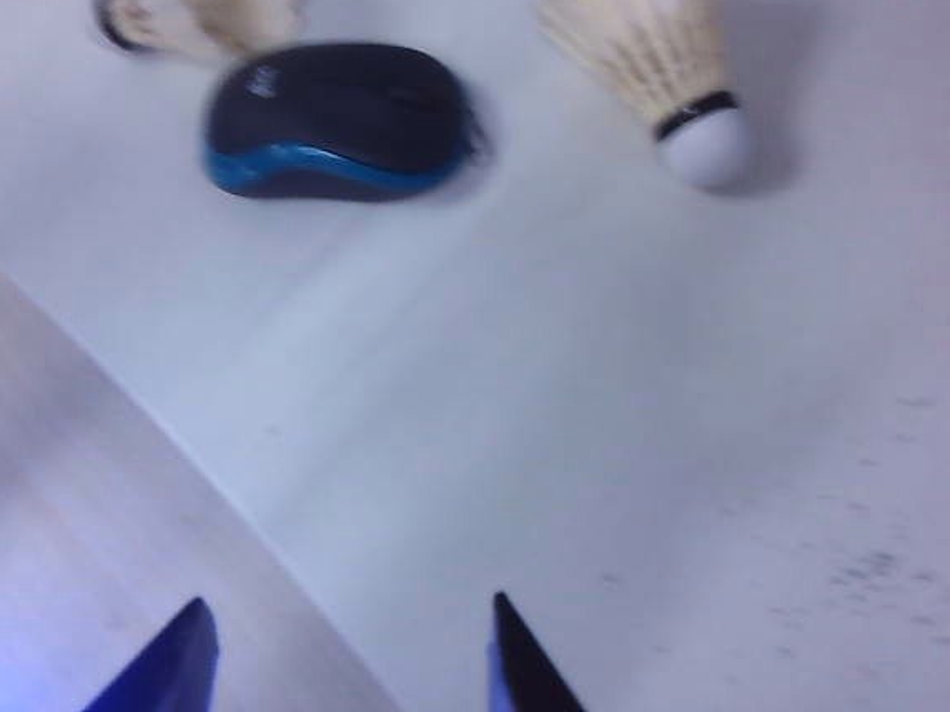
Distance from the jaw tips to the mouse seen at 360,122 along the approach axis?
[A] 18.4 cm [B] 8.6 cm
[A] 18.4 cm
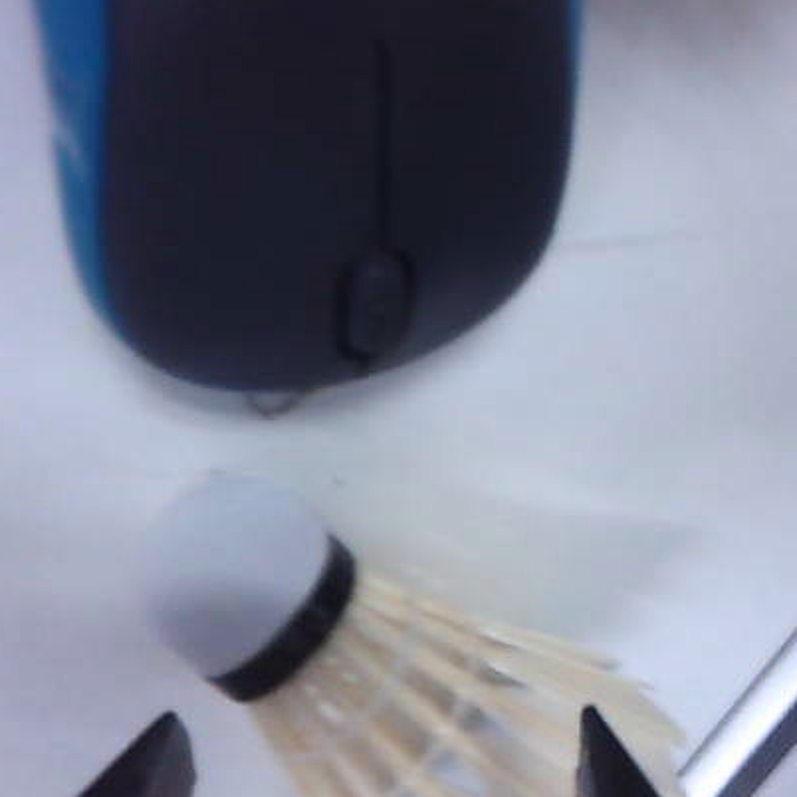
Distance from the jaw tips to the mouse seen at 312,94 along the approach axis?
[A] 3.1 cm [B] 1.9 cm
[B] 1.9 cm
